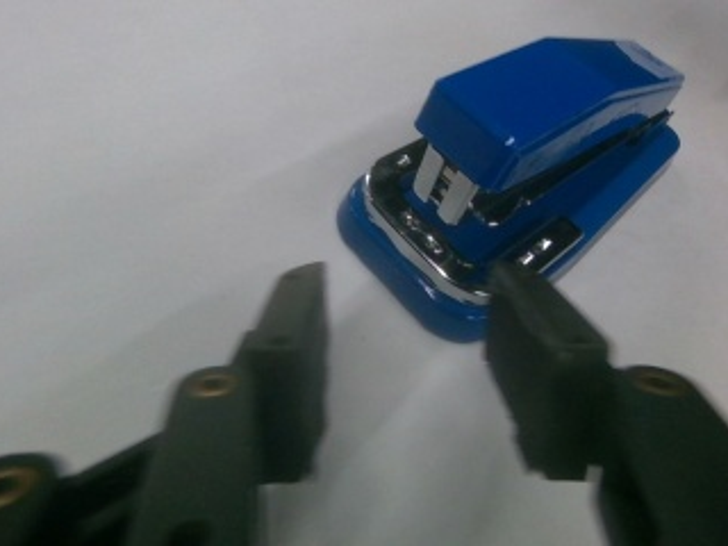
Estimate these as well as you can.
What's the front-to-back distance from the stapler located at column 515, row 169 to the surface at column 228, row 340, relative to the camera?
20 mm
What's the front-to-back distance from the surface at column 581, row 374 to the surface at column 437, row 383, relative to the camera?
55 mm
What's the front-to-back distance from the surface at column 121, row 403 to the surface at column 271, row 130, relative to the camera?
54 mm
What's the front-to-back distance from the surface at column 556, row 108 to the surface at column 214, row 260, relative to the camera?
25 mm
